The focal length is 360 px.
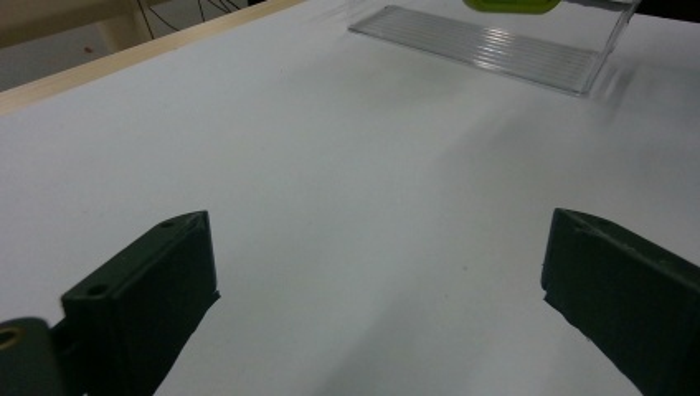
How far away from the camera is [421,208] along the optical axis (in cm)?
22.0

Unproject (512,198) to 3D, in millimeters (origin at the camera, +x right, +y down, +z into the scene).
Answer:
(103, 0, 226)

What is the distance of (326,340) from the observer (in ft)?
0.54

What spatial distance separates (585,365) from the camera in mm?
157

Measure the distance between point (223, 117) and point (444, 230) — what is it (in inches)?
7.58

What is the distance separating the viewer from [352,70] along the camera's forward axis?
0.34 meters

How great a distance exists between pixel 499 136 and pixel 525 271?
120 mm

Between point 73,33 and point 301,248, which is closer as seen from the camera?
point 301,248

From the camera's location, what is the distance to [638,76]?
33.3cm

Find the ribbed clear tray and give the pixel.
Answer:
(494, 45)

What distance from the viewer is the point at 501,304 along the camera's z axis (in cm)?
17.7

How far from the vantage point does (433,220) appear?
214 millimetres

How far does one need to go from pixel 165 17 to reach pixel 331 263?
6.244 ft

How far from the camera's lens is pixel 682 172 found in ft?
0.80

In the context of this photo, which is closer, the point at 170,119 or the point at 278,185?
the point at 278,185

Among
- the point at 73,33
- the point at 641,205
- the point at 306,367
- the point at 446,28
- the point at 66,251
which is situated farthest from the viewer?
the point at 73,33

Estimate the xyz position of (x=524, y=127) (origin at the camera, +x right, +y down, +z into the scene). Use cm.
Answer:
(13.6, -5.5, 27.9)

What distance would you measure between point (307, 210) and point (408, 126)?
0.370ft
